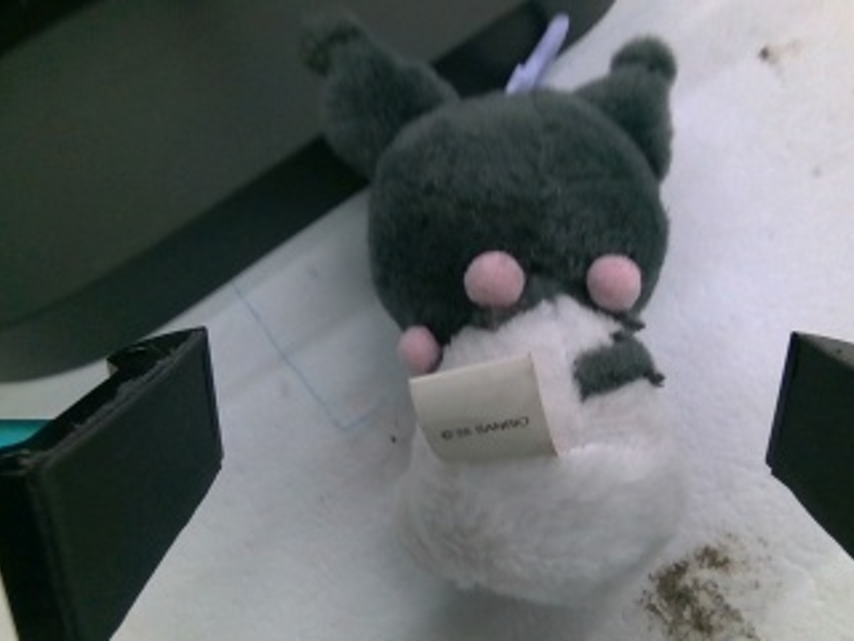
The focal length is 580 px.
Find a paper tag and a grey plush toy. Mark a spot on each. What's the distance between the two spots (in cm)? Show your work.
Paper tag: pixel (479, 412), depth ≈ 8.2 cm
Grey plush toy: pixel (516, 206), depth ≈ 10.4 cm
Offset across the image ≈ 3.4 cm
Depth offset = 10.4 − 8.2 = 2.2 cm
Straight-line distance = √(offset across the image² + depth offset²) = √(3.4² + 2.2²) = 4.0 cm
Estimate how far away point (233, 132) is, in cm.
18.3
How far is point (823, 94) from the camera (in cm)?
16.9
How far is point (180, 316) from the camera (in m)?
0.162
